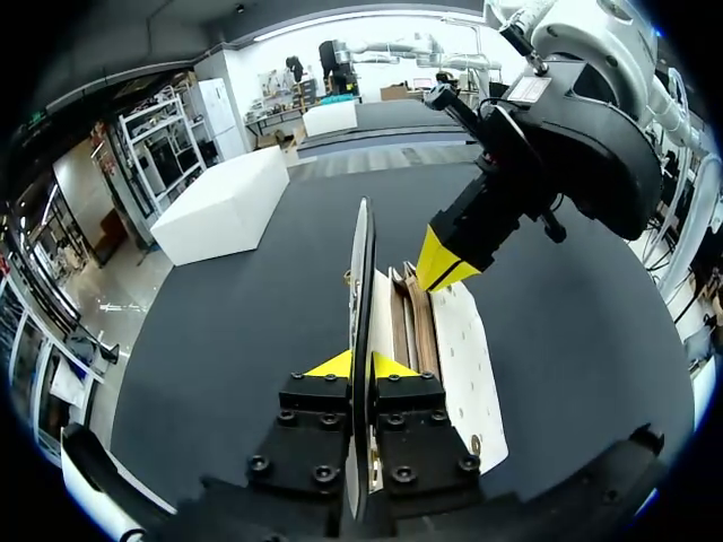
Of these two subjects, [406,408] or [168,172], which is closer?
[406,408]

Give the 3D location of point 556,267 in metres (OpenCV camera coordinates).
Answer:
(0.383, -0.004, 0.354)

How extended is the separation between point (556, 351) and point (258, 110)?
20.618 feet

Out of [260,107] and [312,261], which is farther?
[260,107]

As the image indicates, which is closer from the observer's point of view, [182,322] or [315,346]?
[315,346]

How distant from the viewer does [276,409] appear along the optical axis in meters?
0.271

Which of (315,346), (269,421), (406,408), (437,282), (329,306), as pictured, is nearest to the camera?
(406,408)

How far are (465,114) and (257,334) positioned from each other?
0.399 meters

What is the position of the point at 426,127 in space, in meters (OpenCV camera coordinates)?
(0.369, -0.802, 1.144)

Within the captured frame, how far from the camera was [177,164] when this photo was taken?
2533mm

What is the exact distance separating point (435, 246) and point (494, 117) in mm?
89

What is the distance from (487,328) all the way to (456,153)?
73.8 centimetres

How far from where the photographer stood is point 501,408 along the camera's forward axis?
0.226 metres

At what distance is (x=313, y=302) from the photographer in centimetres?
39.8

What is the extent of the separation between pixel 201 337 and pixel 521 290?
586 millimetres

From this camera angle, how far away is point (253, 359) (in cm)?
33.0

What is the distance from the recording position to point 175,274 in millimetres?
529

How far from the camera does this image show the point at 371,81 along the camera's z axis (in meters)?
4.009

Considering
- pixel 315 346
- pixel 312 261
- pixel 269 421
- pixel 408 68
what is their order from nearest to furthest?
pixel 269 421 → pixel 315 346 → pixel 312 261 → pixel 408 68

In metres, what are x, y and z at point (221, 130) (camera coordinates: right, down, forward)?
(-2.824, -2.818, 3.648)

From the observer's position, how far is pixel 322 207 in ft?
2.030

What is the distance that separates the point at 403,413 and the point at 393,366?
0.028 meters

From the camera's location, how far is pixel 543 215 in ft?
0.419
